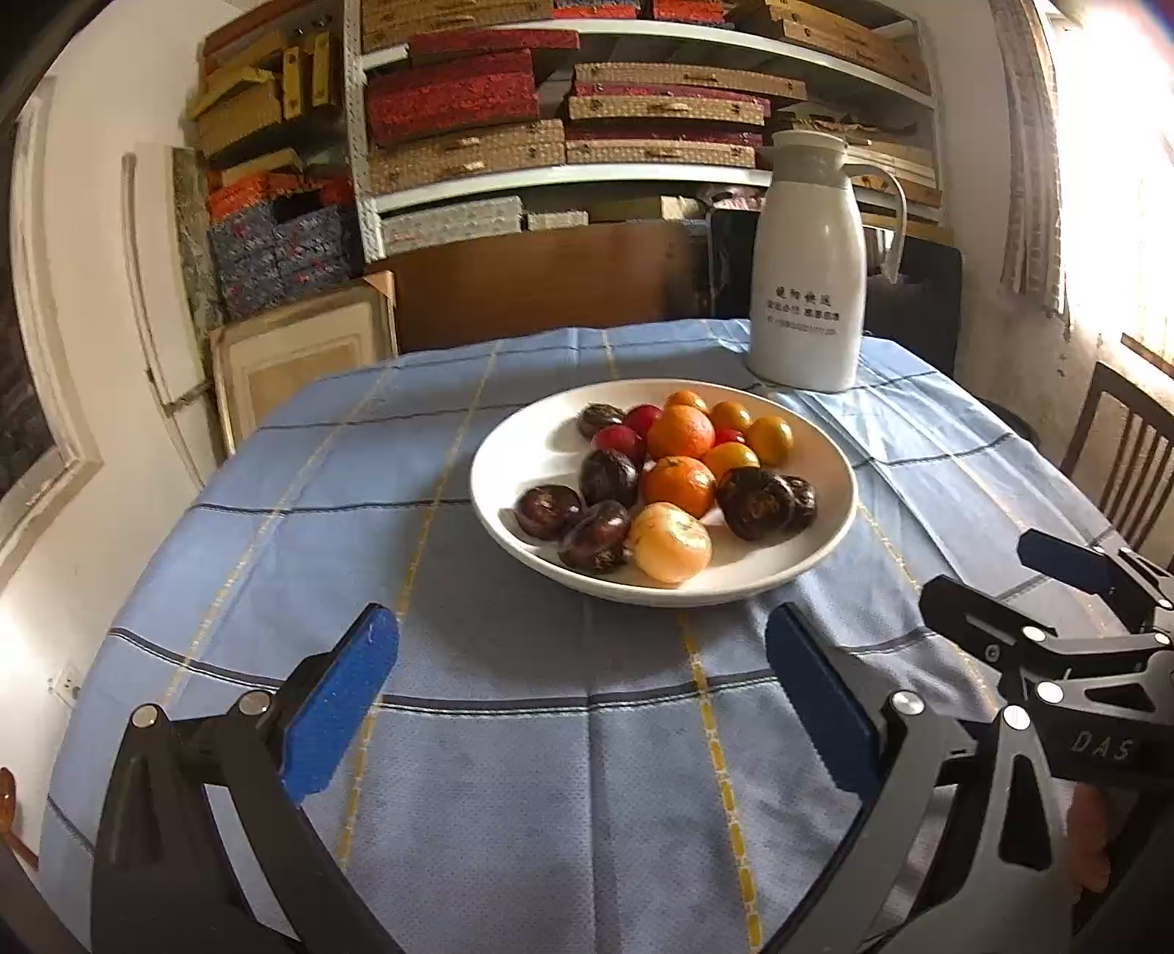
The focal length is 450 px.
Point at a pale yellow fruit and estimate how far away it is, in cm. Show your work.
Location: (670, 544)
Opposite edges: (634, 521), (703, 569)
Apparent size = √((703 - 634)² + (569 - 521)²) = 84 px
Physical size ≈ 4.3 cm
Depth = focal length · physical size / apparent size = 450 · 4.3 / 84 = 23.0 cm
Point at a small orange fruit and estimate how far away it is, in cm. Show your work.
Location: (682, 481)
Opposite edges: (646, 473), (714, 494)
Apparent size = √((714 - 646)² + (494 - 473)²) = 71 px
Physical size ≈ 4.3 cm
Depth = focal length · physical size / apparent size = 450 · 4.3 / 71 = 27.3 cm
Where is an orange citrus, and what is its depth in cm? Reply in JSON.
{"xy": [731, 455], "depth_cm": 28.1}
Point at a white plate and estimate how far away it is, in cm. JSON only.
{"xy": [536, 445], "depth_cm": 34.9}
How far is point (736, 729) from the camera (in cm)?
16.9
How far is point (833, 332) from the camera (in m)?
0.412
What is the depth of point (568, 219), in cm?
109.5
